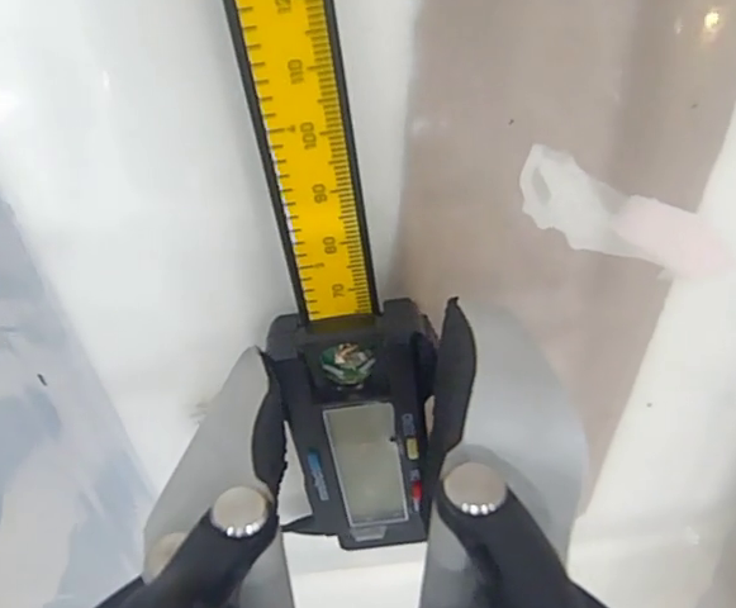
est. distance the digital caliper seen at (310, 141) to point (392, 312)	0.036 m.
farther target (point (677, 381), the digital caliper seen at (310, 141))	Point (677, 381).
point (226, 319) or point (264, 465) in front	Point (264, 465).
